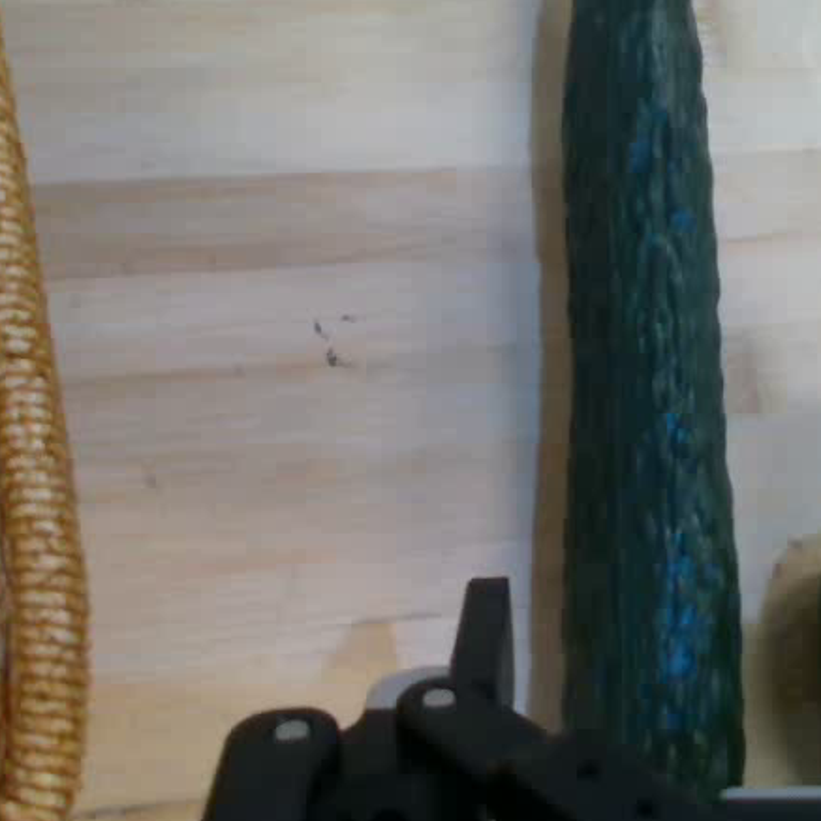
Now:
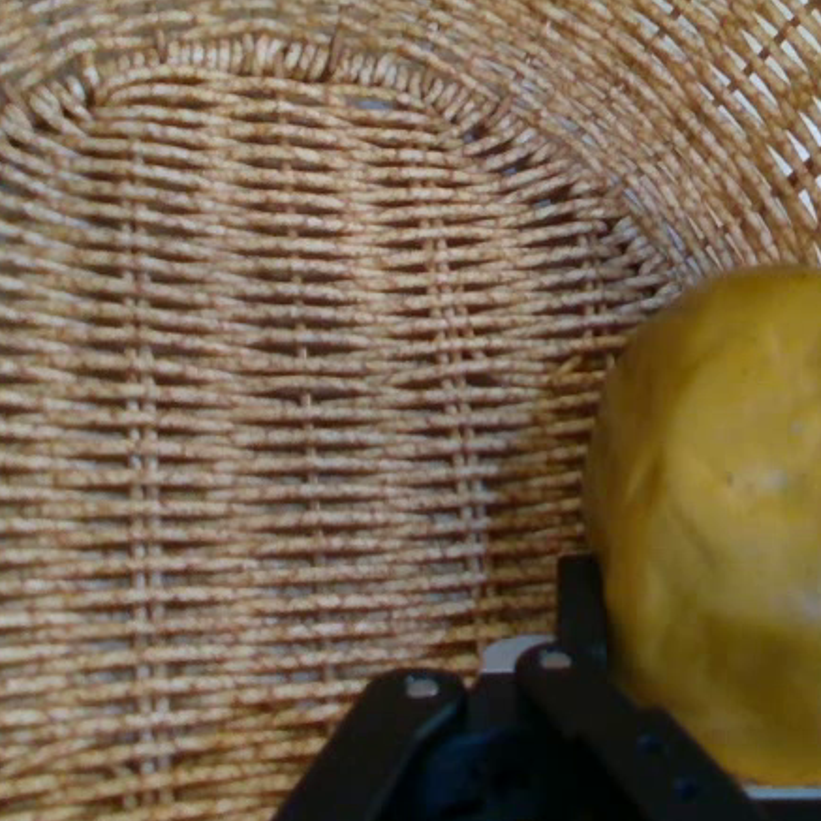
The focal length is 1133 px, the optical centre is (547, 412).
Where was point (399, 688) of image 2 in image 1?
on the gripper
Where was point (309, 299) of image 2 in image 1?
out of view
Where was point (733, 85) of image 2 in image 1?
out of view
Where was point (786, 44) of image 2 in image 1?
out of view
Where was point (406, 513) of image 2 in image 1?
out of view
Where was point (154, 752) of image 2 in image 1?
out of view
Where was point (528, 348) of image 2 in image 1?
out of view
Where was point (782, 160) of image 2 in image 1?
out of view
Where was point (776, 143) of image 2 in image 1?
out of view
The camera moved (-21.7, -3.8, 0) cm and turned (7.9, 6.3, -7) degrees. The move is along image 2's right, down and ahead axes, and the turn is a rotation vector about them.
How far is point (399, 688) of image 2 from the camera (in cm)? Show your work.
Match in image 1: it moves with the camera, so can't triangulate
Depth by eye ≈ 13.1 cm
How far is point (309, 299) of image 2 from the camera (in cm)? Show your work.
Match in image 1: out of view, so can't triangulate
Depth by eye ≈ 22.4 cm
